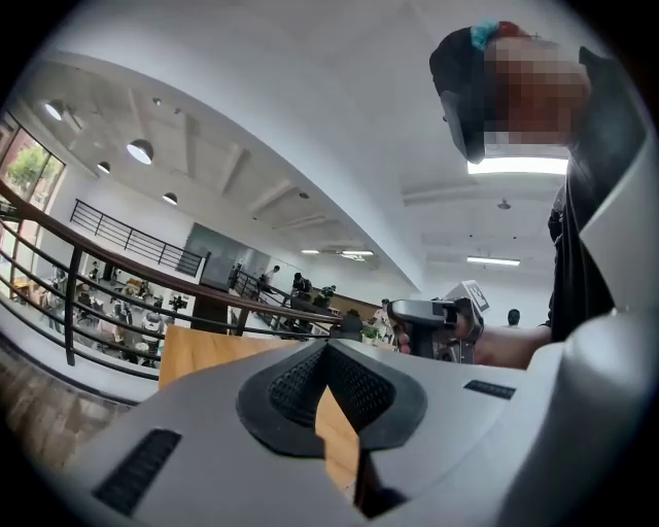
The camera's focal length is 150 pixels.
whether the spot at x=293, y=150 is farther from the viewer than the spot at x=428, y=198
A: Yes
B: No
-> B
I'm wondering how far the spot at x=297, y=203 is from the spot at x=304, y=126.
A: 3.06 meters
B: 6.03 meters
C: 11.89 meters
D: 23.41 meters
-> A
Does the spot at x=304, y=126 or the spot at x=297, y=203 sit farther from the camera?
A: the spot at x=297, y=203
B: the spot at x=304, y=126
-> A
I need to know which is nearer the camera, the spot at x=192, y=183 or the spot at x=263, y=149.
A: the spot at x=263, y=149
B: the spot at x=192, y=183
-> A
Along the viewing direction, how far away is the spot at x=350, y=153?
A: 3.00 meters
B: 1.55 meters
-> B
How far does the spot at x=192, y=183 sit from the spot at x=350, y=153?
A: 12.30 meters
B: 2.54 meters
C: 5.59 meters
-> C
